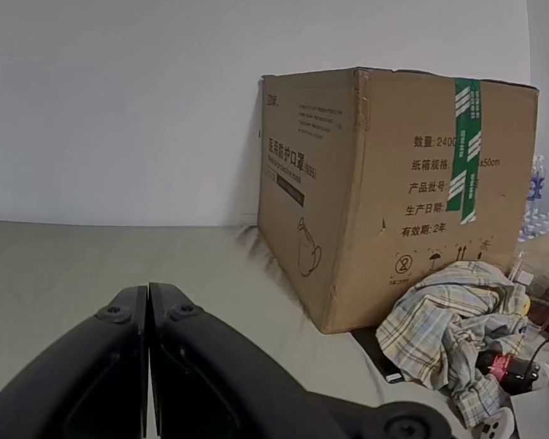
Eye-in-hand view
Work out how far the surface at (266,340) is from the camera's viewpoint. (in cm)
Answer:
It's about 67.0 centimeters away.
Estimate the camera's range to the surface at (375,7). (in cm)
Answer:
Approximately 111.9 centimeters.
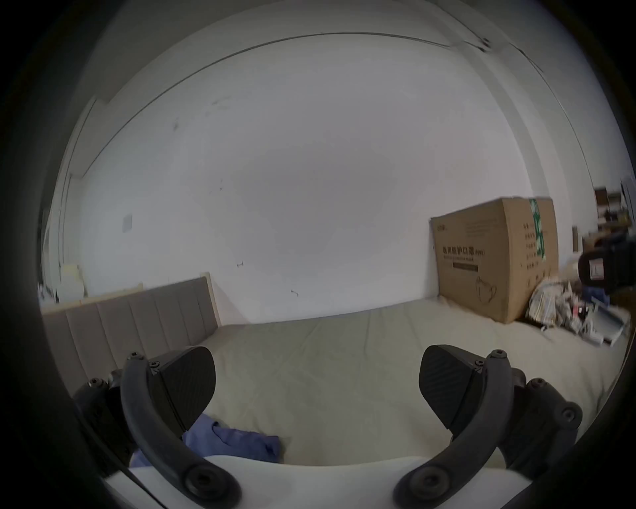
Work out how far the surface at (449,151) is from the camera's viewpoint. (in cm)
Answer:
It's about 100.4 centimeters away.
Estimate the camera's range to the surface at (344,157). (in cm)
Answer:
Approximately 107.6 centimeters.
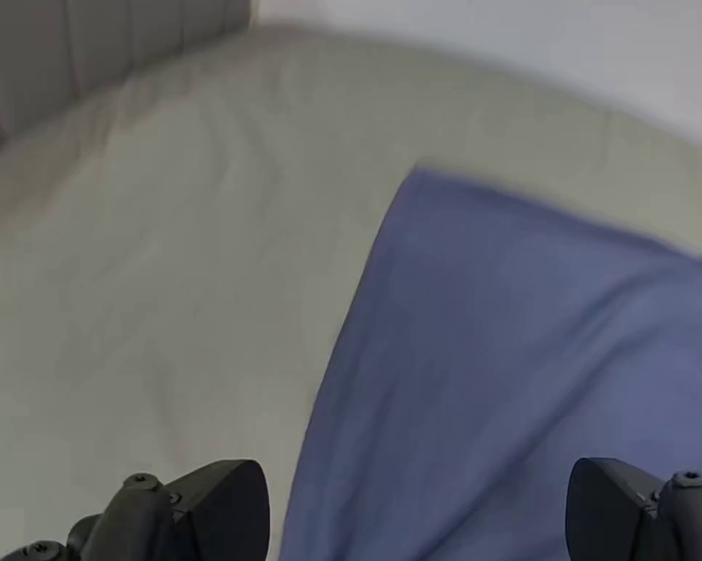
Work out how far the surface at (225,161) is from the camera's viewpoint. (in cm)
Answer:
It's about 45.7 centimeters away.
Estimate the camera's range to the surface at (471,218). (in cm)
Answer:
Approximately 41.4 centimeters.
